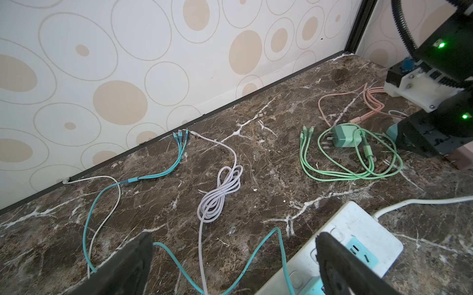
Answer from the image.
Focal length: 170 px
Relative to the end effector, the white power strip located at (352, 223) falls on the right.
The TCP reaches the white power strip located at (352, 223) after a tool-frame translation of 0.177 m to the right, 0.116 m down and 0.108 m forward.
